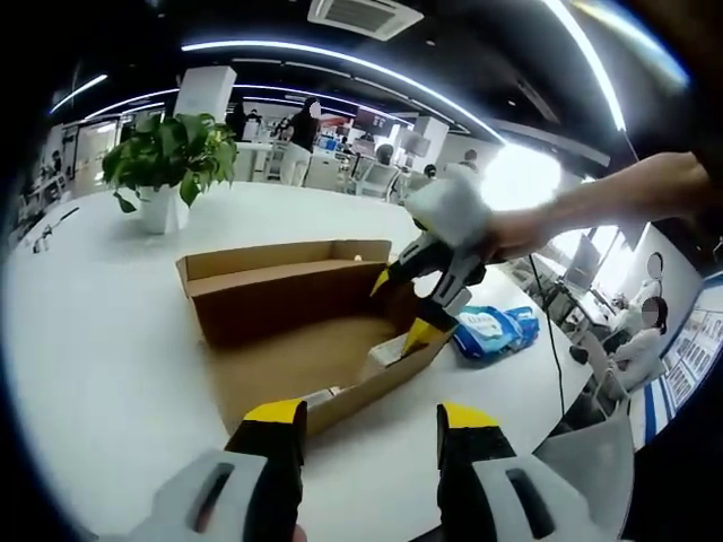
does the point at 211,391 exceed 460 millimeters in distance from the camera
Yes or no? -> No.
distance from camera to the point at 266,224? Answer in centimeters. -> 57.2 centimeters.
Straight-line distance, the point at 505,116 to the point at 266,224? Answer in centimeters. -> 484.4 centimeters.
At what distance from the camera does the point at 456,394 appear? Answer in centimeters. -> 31.5 centimeters.
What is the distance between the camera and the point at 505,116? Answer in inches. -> 118.1 inches.
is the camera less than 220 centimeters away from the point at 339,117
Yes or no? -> No.
